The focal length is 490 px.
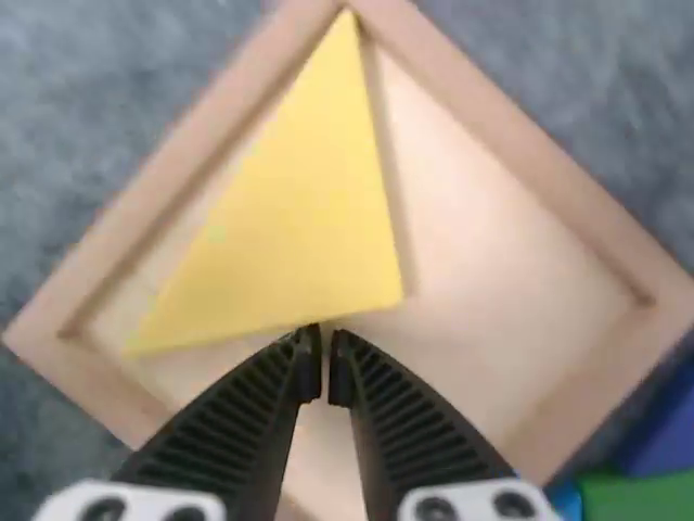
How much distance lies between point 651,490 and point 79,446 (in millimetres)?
159

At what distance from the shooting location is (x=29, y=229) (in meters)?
0.131

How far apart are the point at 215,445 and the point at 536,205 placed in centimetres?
10.2

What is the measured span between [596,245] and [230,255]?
0.323ft

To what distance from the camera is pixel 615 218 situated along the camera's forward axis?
131mm

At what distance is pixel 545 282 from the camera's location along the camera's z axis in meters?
0.138

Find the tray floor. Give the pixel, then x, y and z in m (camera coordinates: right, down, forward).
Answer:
(488, 282), at (0.041, 0.008, 0.138)

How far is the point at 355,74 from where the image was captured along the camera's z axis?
125 mm

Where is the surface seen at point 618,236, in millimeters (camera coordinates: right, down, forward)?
(73, -5, 131)

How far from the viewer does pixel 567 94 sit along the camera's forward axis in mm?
127

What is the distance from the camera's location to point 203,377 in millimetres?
141

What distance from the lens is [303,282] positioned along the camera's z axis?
0.130 meters

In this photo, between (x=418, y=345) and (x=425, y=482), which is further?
(x=418, y=345)

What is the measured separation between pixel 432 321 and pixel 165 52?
3.97 inches

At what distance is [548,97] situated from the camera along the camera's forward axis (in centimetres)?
12.8

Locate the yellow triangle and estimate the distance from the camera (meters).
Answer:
[294,244], 0.129 meters

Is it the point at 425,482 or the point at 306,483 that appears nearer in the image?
the point at 425,482

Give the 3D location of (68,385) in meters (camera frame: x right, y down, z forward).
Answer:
(-0.074, 0.035, 0.134)
